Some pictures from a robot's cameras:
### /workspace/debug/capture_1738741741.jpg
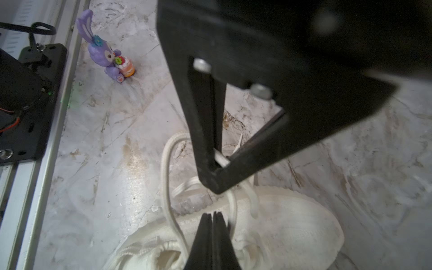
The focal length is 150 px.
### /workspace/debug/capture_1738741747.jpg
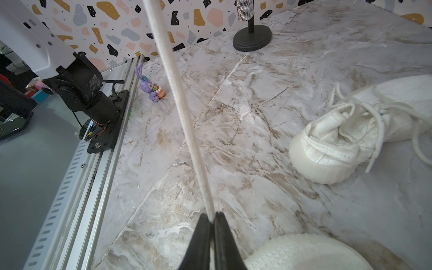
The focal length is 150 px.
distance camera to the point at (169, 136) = 13.1 in
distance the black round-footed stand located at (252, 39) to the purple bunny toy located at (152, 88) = 12.1 in
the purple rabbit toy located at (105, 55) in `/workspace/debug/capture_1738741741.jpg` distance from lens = 8.6 in
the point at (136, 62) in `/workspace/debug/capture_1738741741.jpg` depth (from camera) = 10.8 in
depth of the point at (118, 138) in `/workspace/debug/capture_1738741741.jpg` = 8.8 in
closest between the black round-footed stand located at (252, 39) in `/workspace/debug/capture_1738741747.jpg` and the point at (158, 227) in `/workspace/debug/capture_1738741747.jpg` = The point at (158, 227) in `/workspace/debug/capture_1738741747.jpg`
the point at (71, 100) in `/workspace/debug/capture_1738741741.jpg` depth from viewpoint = 9.6 in
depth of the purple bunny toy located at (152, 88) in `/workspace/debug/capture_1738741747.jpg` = 15.7 in
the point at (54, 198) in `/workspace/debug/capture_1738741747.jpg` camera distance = 12.4 in
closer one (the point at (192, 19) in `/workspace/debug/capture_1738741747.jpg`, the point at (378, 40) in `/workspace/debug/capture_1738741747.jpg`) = The point at (378, 40) in `/workspace/debug/capture_1738741747.jpg`
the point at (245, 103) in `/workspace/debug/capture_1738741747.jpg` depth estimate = 12.9 in
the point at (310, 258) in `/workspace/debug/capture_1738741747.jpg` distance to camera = 5.9 in
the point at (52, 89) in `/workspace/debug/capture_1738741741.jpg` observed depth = 9.4 in
